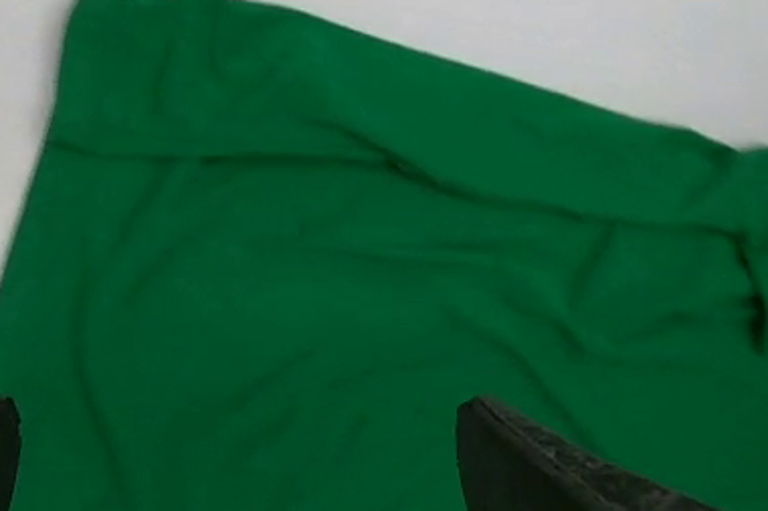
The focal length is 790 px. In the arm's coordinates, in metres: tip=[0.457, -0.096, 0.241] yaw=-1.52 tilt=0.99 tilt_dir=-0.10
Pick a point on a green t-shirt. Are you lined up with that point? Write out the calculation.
Green t-shirt: pixel (306, 233)
Going straight down, the gripper lands at: (145, 396)
Error right in the picture ~ 0.076 m
Error up in the picture ~ 0.077 m
Picture right, in the arm's axes = (cos(yaw), sin(yaw)) = (cos(-1.52), sin(-1.52)) = (0.051, -0.999)
Picture up, in the arm's axes = (-sin(yaw), cos(yaw)) = (0.999, 0.051)
Move = error right * picture right + error up * picture up = 0.076 * (0.051, -0.999) + 0.077 * (0.999, 0.051) = (0.081, -0.072) m
Goal = tip + move = (0.457, -0.096) + (0.081, -0.072) = (0.538, -0.168) m
Distance to move = sqrt(0.081**2 + (-0.072)**2) = 0.108 m
Lined up (within 0.02 m)? 0.108 >= 0.02, so no
